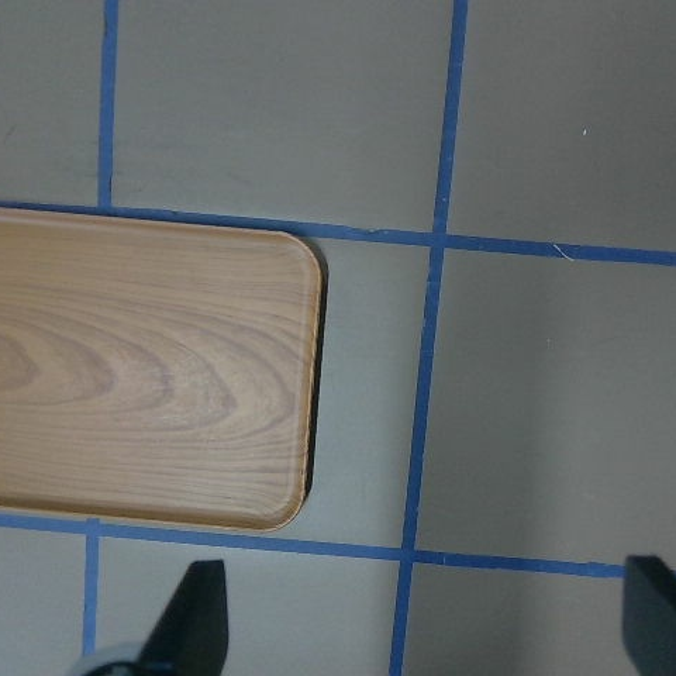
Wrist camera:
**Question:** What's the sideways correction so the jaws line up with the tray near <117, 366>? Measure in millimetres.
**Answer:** 203 mm to the left

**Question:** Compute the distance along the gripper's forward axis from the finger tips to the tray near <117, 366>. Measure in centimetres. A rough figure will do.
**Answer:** 33 cm

